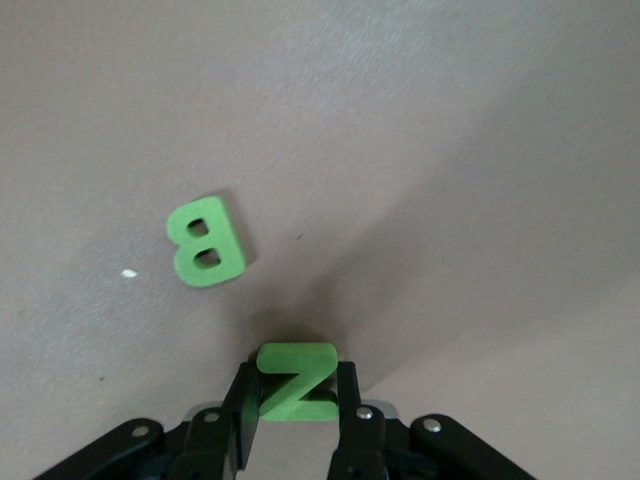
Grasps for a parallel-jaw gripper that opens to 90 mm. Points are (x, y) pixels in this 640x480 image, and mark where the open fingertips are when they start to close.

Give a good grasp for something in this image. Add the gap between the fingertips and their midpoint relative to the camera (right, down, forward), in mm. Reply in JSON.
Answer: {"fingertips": [[148, 261], [265, 221]], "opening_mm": 48, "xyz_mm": [-44, 0, 148]}

